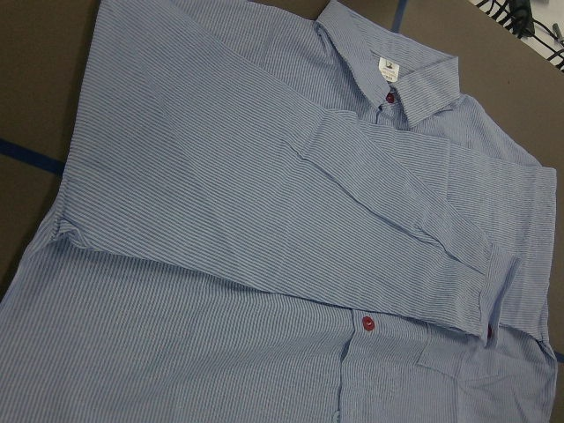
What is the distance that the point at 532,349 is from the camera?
45.9cm

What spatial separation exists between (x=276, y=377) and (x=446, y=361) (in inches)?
7.27

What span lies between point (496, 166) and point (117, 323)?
44.7 centimetres

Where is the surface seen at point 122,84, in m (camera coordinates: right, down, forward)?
(-0.125, -0.101, 0.320)

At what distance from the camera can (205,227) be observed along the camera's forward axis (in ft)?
1.056

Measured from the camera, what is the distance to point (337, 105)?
1.340 feet

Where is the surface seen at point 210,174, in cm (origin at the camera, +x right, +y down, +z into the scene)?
(-5.9, -3.2, 33.3)

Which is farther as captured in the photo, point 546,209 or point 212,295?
point 546,209

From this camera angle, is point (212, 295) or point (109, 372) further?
point (212, 295)

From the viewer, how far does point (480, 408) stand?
0.415 metres

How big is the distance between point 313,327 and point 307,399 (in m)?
0.058

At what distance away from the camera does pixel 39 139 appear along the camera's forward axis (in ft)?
0.951

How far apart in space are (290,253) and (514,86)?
408 millimetres

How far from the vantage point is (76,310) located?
27.7 cm

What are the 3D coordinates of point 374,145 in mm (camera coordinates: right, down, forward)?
(92, -68, 408)

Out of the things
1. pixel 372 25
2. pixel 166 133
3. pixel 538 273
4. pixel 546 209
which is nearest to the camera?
pixel 166 133

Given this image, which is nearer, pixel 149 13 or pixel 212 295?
pixel 212 295

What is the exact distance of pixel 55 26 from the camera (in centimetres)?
30.7

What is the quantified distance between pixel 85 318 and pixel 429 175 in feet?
1.151

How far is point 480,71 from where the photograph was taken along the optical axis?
51.6 centimetres

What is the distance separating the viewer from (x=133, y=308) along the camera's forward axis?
29.2 cm

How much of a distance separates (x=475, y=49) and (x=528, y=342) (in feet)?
1.178

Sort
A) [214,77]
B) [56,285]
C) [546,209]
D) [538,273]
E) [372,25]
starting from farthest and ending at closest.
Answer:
[546,209] → [538,273] → [372,25] → [214,77] → [56,285]
